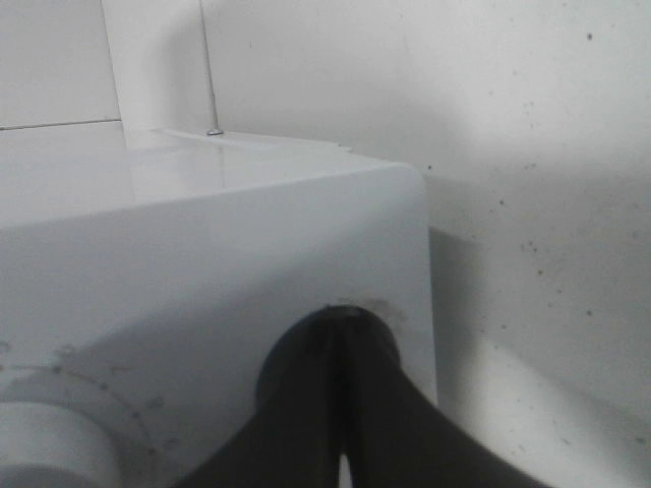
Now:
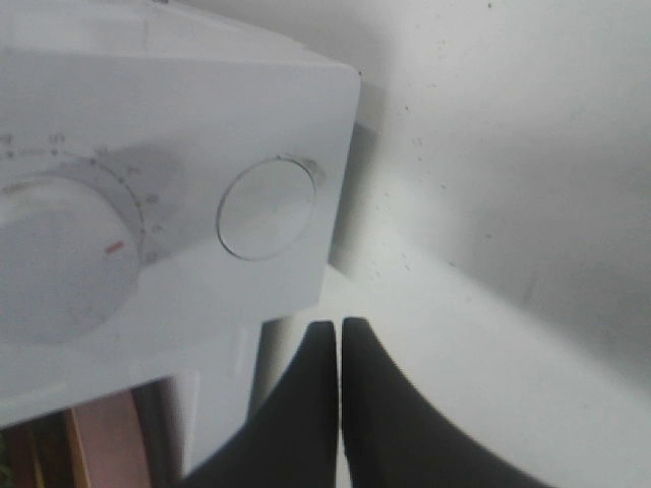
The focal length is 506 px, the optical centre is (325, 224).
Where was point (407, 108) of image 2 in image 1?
[502, 201]
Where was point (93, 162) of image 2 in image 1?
[57, 370]
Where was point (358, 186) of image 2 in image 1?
[461, 315]
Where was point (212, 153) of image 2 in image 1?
[229, 321]
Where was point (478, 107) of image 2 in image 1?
[612, 180]
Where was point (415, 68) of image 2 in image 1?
[500, 148]
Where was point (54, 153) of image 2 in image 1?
[1, 369]
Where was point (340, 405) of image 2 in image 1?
on the gripper
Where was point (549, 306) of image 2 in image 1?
out of view
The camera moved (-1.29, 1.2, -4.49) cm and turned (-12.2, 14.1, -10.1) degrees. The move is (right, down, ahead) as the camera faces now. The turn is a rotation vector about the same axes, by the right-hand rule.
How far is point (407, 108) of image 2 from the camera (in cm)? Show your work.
Match in image 1: (502, 201)
Lens distortion: small
With the camera's turn undone = (502, 201) rotated by (12.2, -14.1, 10.1) degrees = (384, 115)
Shift in x = 384 − 407 = -23 px
Pixels from centre = 384 − 325 = 59 px
Depth = (focal length × move right − pixels from centre × move ahead) / shift = (506 × (-1.29) − 59 × (-4.49)) / (-23) = (-652.74 − (-264.91)) / (-23) = -387.83 / (-23) = 16.9 cm
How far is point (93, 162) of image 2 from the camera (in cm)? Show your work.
Match in image 1: (57, 370)
Lens distortion: small
With the camera's turn undone = (57, 370) rotated by (12.2, -14.1, 10.1) degrees = (-134, 207)
Shift in x = -134 − 93 = -227 px
Pixels from centre = -134 − 325 = -459 px
Depth = (focal length × move right − pixels from centre × move ahead) / shift = (506 × (-1.29) − (-459) × (-4.49)) / (-227) = (-652.74 − 2060.91) / (-227) = -2713.65 / (-227) = 12.0 cm
